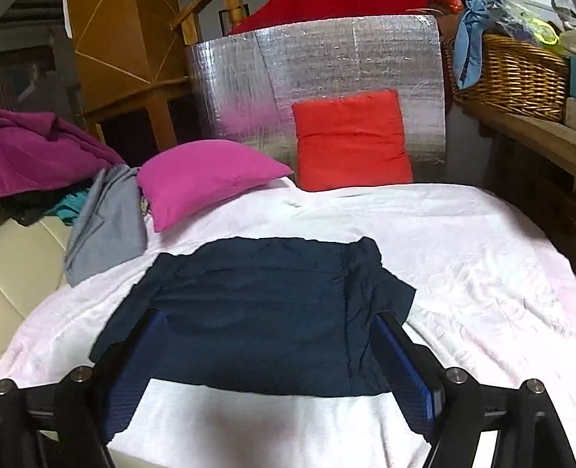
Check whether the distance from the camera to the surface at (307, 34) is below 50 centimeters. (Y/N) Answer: N
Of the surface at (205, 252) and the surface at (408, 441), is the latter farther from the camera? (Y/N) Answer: N
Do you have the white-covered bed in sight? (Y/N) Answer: Y
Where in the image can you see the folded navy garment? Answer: (255, 316)
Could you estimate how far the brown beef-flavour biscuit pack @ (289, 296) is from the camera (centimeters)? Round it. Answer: not in this picture
